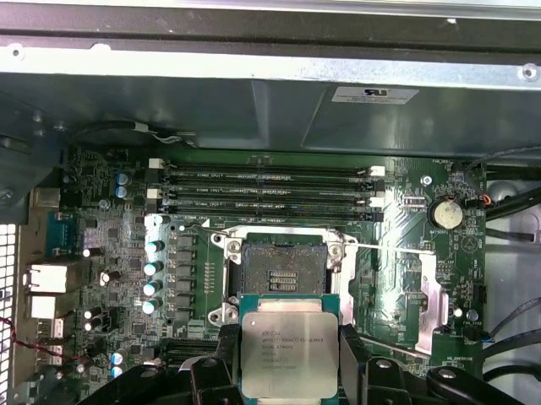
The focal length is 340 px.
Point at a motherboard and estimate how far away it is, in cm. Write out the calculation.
Pixel: (183, 231)
Endpoints: (90, 273), (484, 269)
Apparent span = √((484 − 90)² + (273 − 269)²) = 394 px
Physical span ≈ 28.0 cm
Depth = focal length × physical span ÷ apparent span = 340 × 28.0 ÷ 394 = 24.2 cm
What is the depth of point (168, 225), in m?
0.24
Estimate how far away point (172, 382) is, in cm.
10.4
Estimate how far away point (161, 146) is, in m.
0.23
